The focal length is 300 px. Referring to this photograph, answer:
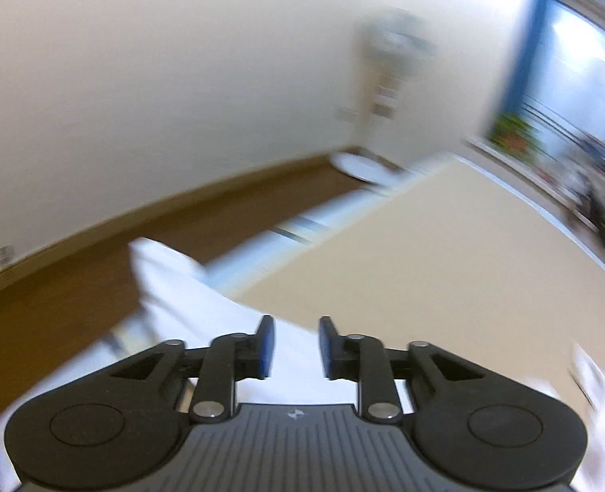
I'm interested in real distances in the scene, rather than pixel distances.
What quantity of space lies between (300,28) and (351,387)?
1.473 meters

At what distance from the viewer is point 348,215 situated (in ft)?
1.802

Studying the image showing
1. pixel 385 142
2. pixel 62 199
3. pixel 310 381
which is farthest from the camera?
pixel 385 142

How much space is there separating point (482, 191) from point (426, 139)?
3.353 feet

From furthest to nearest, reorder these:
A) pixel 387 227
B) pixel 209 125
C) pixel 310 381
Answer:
1. pixel 209 125
2. pixel 387 227
3. pixel 310 381

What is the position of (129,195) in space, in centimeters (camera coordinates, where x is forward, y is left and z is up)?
(109.1, 72.2, 21.7)

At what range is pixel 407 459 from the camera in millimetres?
44

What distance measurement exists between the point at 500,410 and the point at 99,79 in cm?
118.2

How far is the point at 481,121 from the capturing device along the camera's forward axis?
1.502 metres

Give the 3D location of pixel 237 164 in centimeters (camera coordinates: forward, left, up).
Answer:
(143.7, 32.5, 40.8)

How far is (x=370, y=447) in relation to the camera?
0.049m

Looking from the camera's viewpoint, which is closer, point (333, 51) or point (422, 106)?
point (333, 51)

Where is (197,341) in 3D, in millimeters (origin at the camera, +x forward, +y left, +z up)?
(275, 104, -95)

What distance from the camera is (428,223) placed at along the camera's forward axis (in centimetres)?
60.4

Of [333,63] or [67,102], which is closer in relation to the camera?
[67,102]

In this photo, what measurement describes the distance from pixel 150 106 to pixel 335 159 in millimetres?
1207

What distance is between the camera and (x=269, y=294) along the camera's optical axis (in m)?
0.362

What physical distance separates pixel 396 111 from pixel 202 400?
202.7 centimetres

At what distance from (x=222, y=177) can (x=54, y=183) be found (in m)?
0.806

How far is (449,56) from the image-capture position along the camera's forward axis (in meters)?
1.411

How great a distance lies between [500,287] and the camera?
49.0 centimetres

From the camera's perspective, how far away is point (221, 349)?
9.3cm
